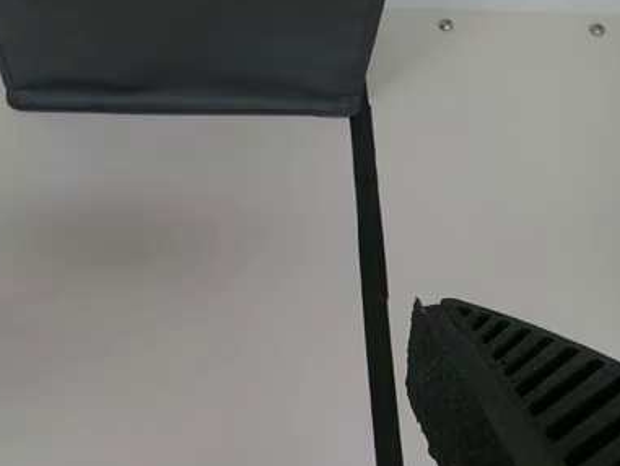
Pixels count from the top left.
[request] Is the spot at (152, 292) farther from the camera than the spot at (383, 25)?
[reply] No
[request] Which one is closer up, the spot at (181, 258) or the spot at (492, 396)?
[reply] The spot at (492, 396)
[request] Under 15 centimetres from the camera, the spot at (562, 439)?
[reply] Yes
